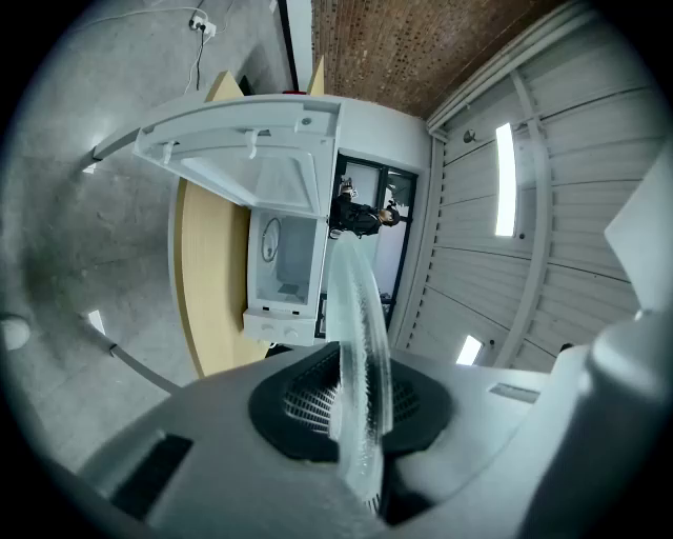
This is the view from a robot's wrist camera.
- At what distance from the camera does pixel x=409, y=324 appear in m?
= 2.929
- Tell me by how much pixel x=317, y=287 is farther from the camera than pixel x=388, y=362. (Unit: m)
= 0.408
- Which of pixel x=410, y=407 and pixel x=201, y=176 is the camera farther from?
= pixel x=201, y=176
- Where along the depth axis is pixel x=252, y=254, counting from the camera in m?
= 0.454
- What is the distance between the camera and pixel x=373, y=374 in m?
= 0.080
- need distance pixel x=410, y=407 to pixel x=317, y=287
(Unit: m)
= 0.443
